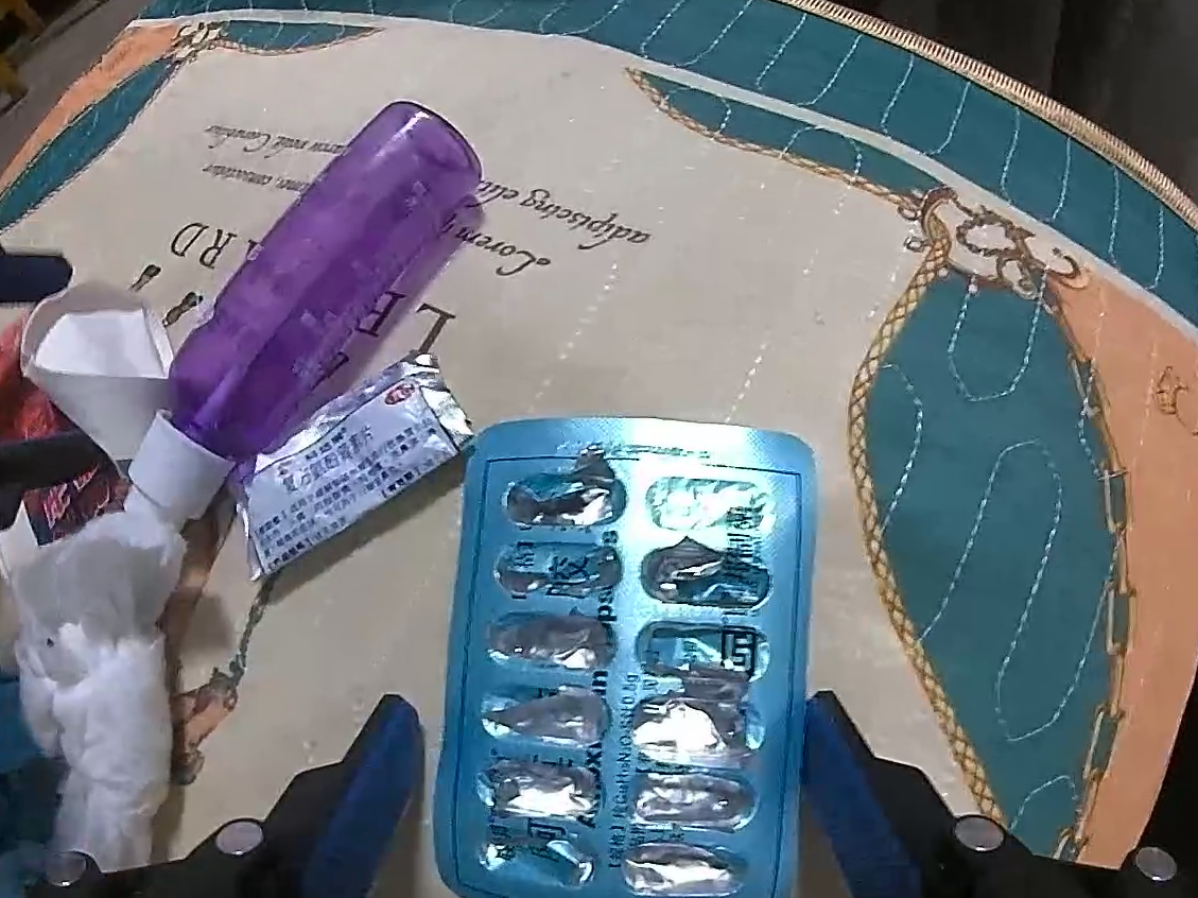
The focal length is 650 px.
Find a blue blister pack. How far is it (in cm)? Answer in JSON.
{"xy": [627, 668], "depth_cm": 11.4}
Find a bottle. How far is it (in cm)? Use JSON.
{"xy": [319, 286], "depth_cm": 12.3}
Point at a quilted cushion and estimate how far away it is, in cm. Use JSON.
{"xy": [988, 508], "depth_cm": 12.4}
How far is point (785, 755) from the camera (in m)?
0.11
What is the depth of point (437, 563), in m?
0.13
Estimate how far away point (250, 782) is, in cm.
12.3
